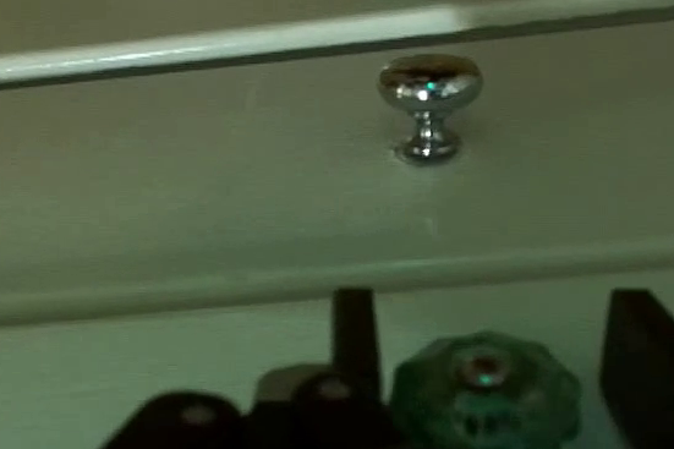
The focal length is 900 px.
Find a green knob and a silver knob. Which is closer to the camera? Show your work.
Green knob: pixel (486, 395), depth ≈ 13.7 cm
Silver knob: pixel (431, 83), depth ≈ 25.8 cm
Depths: 13.7 < 25.8
Answer: green knob
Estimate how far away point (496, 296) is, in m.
0.205
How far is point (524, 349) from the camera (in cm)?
14.4
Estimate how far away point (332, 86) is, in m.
0.329
